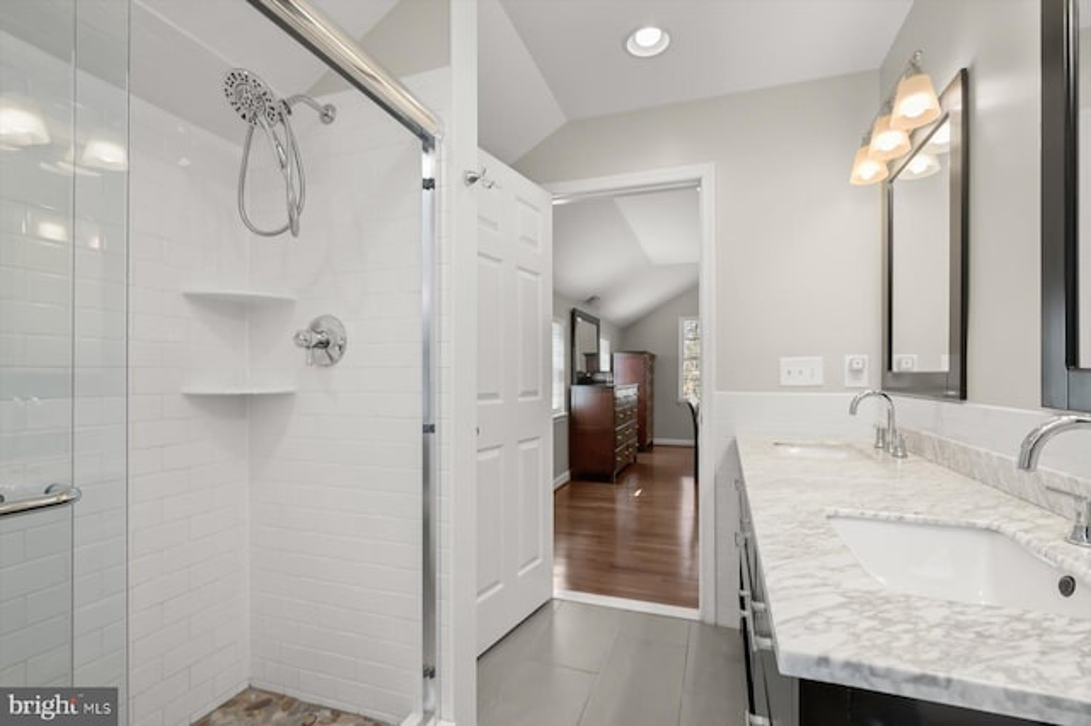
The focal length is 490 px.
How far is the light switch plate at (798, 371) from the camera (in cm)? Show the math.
Edges: (779, 371), (823, 371)
Real size ≈ 19.4 cm
Apparent size = 823 - 779 = 44 px
Distance = focal length * real size / apparent size = 490 * 19.4 / 44 = 216.0 cm
